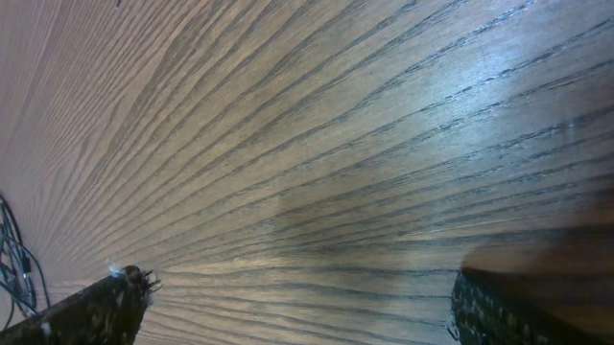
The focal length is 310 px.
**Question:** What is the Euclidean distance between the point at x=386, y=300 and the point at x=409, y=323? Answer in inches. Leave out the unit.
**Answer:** 0.4

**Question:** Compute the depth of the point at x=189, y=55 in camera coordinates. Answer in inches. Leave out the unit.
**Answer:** 6.1

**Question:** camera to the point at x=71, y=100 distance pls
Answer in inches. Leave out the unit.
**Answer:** 10.3

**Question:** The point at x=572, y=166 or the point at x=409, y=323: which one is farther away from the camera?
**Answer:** point at x=409, y=323

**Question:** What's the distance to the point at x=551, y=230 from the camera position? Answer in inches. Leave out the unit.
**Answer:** 3.1

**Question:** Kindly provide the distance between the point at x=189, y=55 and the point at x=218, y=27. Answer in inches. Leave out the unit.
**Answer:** 1.0

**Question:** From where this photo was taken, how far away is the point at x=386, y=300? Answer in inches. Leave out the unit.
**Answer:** 4.5

